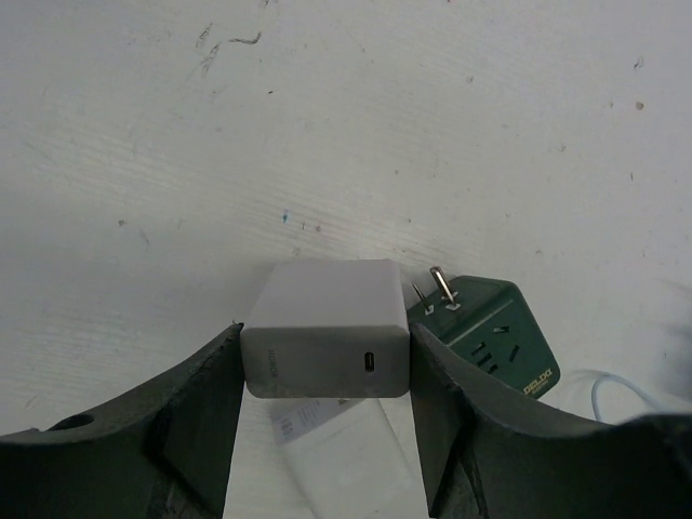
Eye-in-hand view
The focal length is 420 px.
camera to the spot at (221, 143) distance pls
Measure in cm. Approximately 21.0 cm.
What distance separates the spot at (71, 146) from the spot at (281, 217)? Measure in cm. Best guess: 10.1 cm.
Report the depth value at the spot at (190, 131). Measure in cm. The depth is 20.6 cm.
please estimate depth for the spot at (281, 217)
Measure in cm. It's roughly 22.0 cm from the lens.
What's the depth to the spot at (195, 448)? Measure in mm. Looks like 91 mm.
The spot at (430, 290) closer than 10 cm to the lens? no
